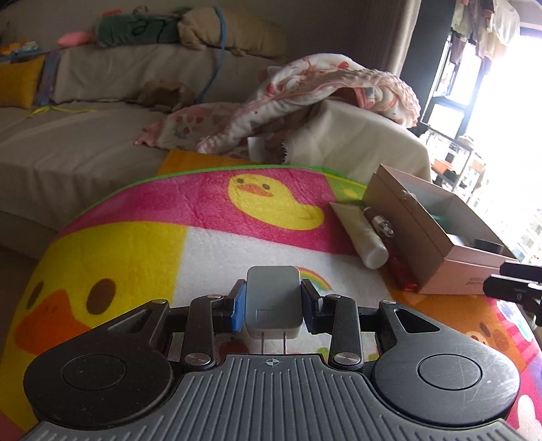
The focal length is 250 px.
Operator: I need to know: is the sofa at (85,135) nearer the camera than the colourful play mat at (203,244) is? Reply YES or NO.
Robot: NO
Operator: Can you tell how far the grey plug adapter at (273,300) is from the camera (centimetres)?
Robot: 13.1 cm.
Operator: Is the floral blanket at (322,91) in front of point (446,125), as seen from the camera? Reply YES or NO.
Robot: YES
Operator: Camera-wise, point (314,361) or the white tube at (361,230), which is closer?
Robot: Point (314,361).
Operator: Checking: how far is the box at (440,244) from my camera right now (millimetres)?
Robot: Depth: 211 mm.
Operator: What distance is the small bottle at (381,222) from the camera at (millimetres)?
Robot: Looks like 284 mm.
